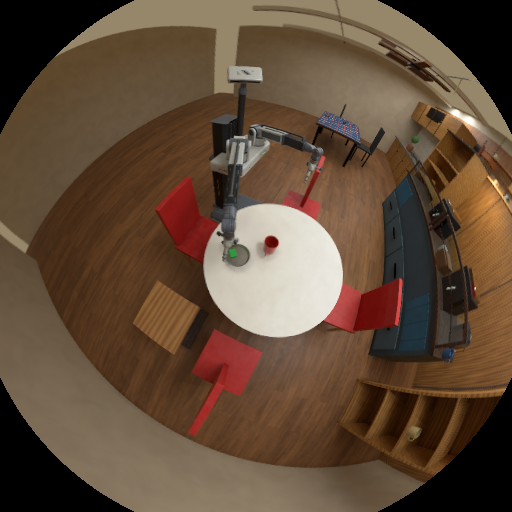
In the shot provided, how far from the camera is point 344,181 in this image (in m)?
2.875

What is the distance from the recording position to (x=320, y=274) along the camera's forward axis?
3.860 feet

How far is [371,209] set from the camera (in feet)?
8.681

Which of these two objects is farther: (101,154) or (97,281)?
(101,154)

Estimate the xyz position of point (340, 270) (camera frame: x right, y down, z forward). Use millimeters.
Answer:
(654, 112, 1209)

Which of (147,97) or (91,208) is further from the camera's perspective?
(147,97)

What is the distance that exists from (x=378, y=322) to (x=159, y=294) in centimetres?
172.0

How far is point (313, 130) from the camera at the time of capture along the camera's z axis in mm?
3880

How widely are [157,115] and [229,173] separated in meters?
6.086

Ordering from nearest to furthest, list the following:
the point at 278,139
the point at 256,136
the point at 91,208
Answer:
the point at 278,139 → the point at 256,136 → the point at 91,208

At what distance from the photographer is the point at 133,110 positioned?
2.796 meters

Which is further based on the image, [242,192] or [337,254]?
[242,192]

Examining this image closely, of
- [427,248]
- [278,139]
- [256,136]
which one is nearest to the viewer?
[278,139]

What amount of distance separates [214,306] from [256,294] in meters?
0.805

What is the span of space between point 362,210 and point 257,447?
382.0 centimetres

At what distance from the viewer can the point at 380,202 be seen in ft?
9.218

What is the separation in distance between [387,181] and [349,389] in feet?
15.561

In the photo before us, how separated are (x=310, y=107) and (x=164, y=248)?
681.7cm

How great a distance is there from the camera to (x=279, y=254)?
1.207m

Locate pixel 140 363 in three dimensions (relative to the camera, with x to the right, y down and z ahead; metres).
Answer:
(-1.255, 1.168, 1.294)

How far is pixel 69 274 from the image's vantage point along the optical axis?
1501 millimetres

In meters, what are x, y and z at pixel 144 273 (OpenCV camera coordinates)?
(-1.327, 0.208, 1.727)

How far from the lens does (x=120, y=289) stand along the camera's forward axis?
159.6 centimetres
